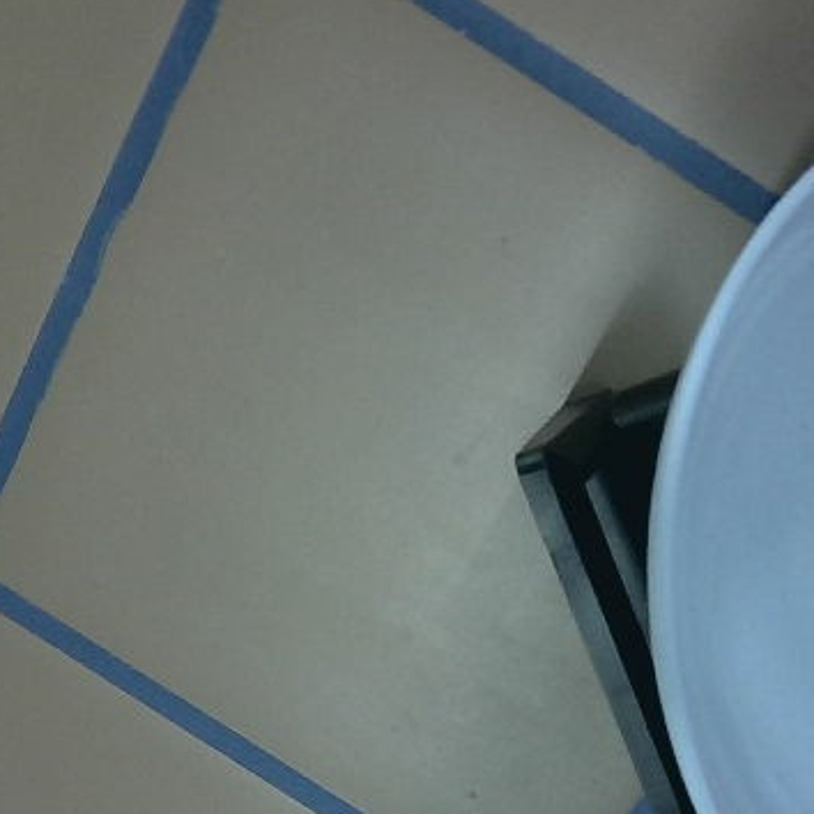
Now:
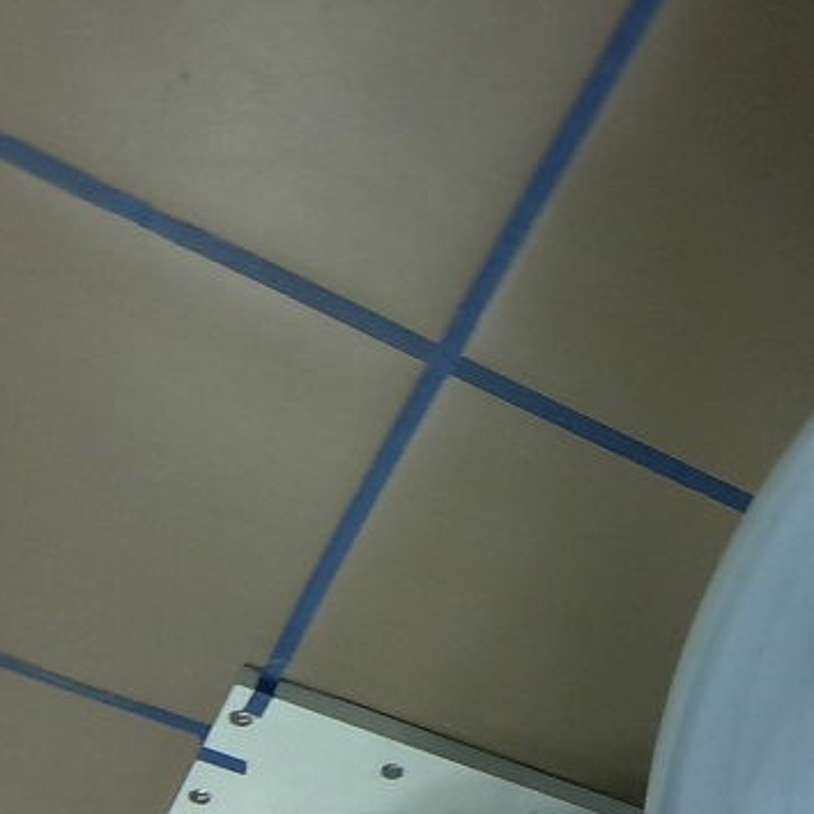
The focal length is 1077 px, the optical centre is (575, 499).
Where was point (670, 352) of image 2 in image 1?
out of view
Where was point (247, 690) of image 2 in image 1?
out of view
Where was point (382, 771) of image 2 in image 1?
out of view
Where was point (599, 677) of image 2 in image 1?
out of view
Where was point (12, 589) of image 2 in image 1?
out of view
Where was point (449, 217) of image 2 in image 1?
out of view
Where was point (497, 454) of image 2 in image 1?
out of view
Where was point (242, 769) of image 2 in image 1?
out of view
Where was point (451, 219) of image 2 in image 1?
out of view
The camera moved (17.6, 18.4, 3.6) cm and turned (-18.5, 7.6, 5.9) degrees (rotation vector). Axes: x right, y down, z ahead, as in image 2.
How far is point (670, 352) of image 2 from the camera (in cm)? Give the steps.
In image 1: out of view, so can't triangulate
Estimated depth ≈ 43.6 cm
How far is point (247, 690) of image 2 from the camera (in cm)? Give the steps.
In image 1: out of view, so can't triangulate
Estimated depth ≈ 48.6 cm
